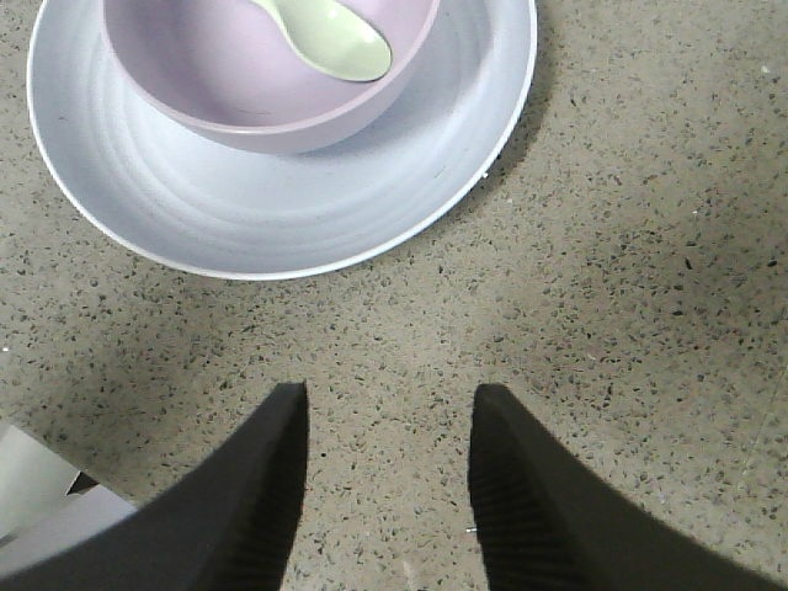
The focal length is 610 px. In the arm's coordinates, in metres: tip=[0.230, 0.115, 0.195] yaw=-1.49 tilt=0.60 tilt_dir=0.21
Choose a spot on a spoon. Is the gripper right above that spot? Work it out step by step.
Spoon: at (324, 31)
Spot straight below the gripper: (414, 426)
Offset right in the image ~ -0.041 m
Offset up in the image ~ 0.170 m
Image right, in the arm's axes = (cos(yaw), sin(yaw)) = (cos(-1.49), sin(-1.49)) = (0.081, -0.997)
Image up, in the arm's axes = (-sin(yaw), cos(yaw)) = (0.997, 0.081)
Move = offset right * image right + offset up * image up = -0.041 * (0.081, -0.997) + 0.170 * (0.997, 0.081) = (0.166, 0.055) m
Target = tip + move = (0.230, 0.115) + (0.166, 0.055) = (0.396, 0.170) m
Length of the move = sqrt(0.166**2 + 0.055**2) = 0.175 m
Lined up (within 0.02 m)? 0.175 >= 0.02, so no
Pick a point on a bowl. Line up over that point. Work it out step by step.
Bowl: at (212, 62)
Spot straight below the gripper: (414, 426)
Offset right in the image ~ -0.093 m
Offset up in the image ~ 0.159 m
Image right, in the arm's axes = (cos(yaw), sin(yaw)) = (cos(-1.49), sin(-1.49)) = (0.081, -0.997)
Image up, in the arm's axes = (-sin(yaw), cos(yaw)) = (0.997, 0.081)
Move = offset right * image right + offset up * image up = -0.093 * (0.081, -0.997) + 0.159 * (0.997, 0.081) = (0.151, 0.106) m
Target = tip + move = (0.230, 0.115) + (0.151, 0.106) = (0.381, 0.221) m
Length of the move = sqrt(0.151**2 + 0.106**2) = 0.184 m
Already lined up (within 0.02 m)? 0.184 >= 0.02, so no
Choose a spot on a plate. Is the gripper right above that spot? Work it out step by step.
Plate: at (206, 208)
Spot straight below the gripper: (414, 426)
Offset right in the image ~ -0.090 m
Offset up in the image ~ 0.089 m
Image right, in the arm's axes = (cos(yaw), sin(yaw)) = (cos(-1.49), sin(-1.49)) = (0.081, -0.997)
Image up, in the arm's axes = (-sin(yaw), cos(yaw)) = (0.997, 0.081)
Move = offset right * image right + offset up * image up = -0.090 * (0.081, -0.997) + 0.089 * (0.997, 0.081) = (0.081, 0.097) m
Target = tip + move = (0.230, 0.115) + (0.081, 0.097) = (0.311, 0.212) m
Length of the move = sqrt(0.081**2 + 0.097**2) = 0.126 m
Lined up (within 0.02 m)? 0.126 >= 0.02, so no
